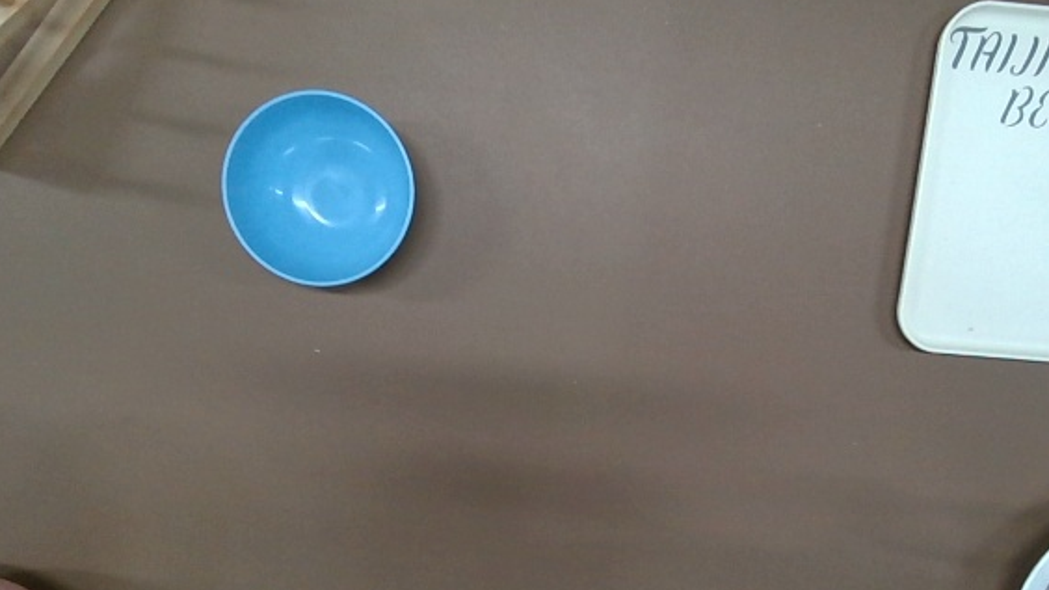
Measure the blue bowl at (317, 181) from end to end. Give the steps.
Physical size ≈ 13.5 cm
Opposite edges: (318, 92), (318, 285)
Apparent size = 285 - 92 = 193 px
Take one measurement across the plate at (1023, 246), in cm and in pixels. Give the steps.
Physical size ≈ 26.8 cm
Opposite edges: (1018, 359), (1045, 6)
Apparent size = sqrt((1045 - 1018)^2 + (359 - 6)^2) = 354 px
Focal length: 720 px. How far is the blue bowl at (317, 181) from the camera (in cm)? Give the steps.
Distance from the camera = focal length * physical size / apparent size = 720 * 13.5 / 193 = 50.4 cm
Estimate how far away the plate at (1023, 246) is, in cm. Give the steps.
Distance from the camera = focal length * physical size / apparent size = 720 * 26.8 / 354 = 54.5 cm
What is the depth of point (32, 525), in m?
0.592
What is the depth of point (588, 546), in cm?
59.9
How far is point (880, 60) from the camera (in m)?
0.542
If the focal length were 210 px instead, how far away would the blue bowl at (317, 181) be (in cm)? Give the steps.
Distance from the camera = focal length * physical size / apparent size = 210 * 13.5 / 193 = 14.7 cm
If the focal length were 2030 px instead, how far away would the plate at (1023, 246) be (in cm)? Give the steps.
Distance from the camera = focal length * physical size / apparent size = 2030 * 26.8 / 354 = 153.7 cm
